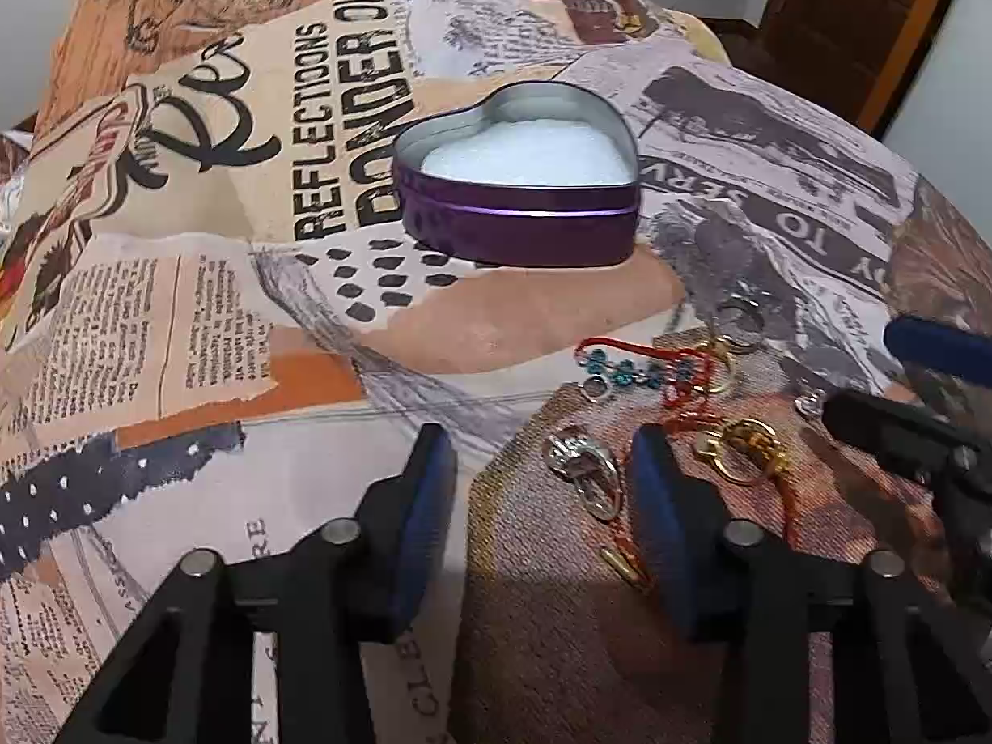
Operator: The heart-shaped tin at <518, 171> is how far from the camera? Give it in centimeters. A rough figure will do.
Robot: 19
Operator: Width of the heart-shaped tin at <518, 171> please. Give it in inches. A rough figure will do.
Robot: 4
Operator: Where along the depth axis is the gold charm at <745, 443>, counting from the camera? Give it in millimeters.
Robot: 140
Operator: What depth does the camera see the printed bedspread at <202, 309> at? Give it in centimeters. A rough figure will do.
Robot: 14
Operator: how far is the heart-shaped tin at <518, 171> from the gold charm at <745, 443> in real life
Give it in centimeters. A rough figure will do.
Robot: 13
